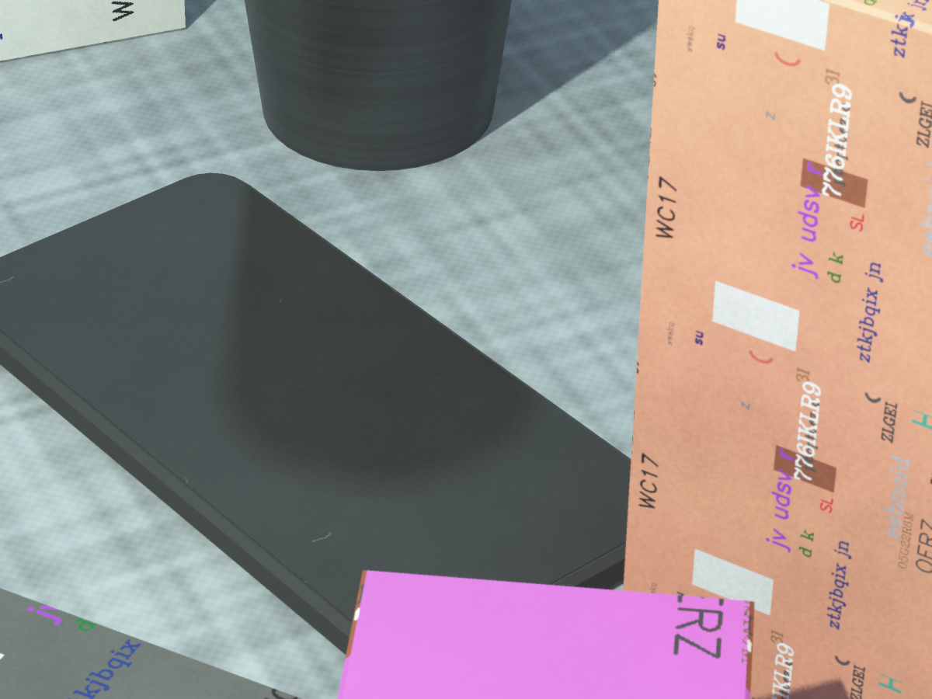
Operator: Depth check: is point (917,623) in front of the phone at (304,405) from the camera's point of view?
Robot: Yes.
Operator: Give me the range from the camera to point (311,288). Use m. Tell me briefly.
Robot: Maybe 0.670 m.
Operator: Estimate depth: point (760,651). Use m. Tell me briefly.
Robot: Close to 0.517 m.
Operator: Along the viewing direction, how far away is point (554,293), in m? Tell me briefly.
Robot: I'd estimate 0.684 m.
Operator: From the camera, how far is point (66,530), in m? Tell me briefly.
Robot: Close to 0.618 m.
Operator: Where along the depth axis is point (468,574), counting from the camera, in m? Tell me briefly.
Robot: Approximately 0.597 m.
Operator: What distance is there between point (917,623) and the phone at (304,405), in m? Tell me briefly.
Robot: It's about 0.178 m.
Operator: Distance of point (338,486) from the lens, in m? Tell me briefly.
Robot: Close to 0.617 m.
